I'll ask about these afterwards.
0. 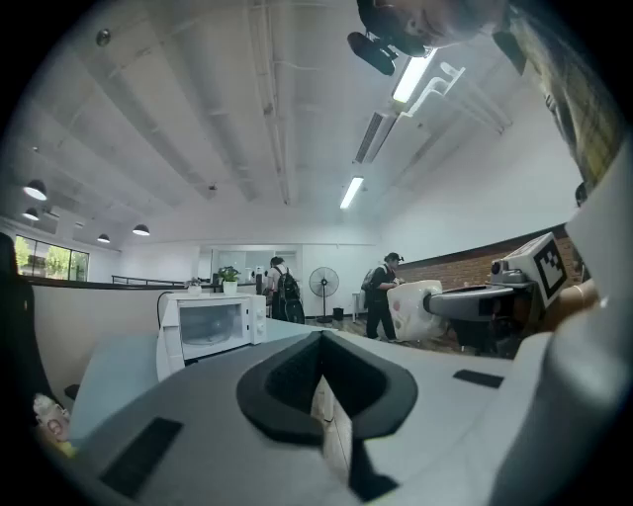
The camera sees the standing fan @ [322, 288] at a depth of 4.04m.
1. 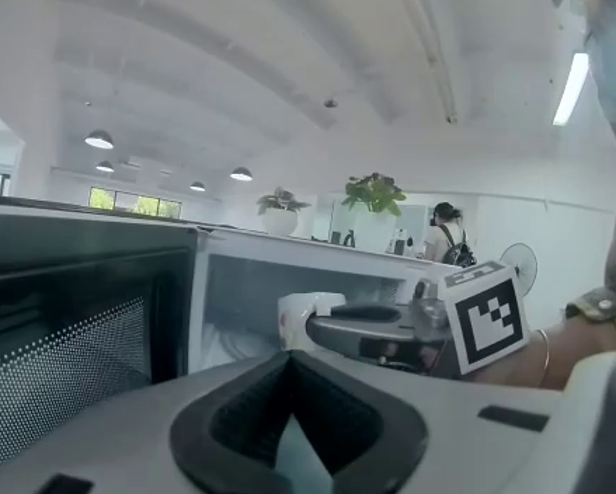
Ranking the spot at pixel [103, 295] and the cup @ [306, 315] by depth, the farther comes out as the cup @ [306, 315].
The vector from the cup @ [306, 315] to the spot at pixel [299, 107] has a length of 4.24m.
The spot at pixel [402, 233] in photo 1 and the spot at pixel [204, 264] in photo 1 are 4.29m apart.
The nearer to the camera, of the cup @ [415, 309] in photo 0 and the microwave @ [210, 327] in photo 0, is the cup.
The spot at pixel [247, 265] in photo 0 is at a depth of 4.67m.
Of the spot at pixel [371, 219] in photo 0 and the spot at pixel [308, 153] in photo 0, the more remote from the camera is the spot at pixel [371, 219] in photo 0.
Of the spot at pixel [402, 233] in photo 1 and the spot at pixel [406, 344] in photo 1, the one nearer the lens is the spot at pixel [406, 344] in photo 1.
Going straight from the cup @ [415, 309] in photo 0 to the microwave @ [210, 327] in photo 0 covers 0.79m.
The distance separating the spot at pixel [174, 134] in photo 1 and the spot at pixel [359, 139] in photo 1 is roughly 4.19m.
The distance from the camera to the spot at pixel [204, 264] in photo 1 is 0.23m.
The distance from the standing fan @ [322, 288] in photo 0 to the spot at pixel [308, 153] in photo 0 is 3.26m.
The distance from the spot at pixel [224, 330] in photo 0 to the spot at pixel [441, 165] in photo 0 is 3.99m.
